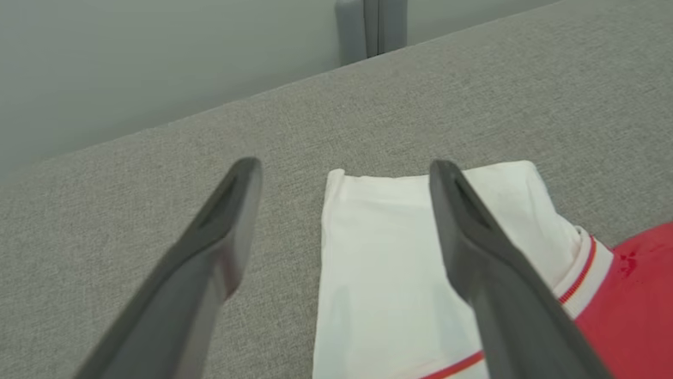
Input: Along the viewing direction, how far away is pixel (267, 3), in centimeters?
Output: 51.4
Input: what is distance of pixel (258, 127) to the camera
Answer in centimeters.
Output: 28.8
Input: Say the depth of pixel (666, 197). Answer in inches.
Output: 8.8
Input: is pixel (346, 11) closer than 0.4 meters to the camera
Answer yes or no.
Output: no
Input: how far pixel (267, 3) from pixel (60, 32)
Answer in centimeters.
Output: 24.7
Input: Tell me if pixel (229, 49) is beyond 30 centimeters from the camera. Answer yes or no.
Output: yes
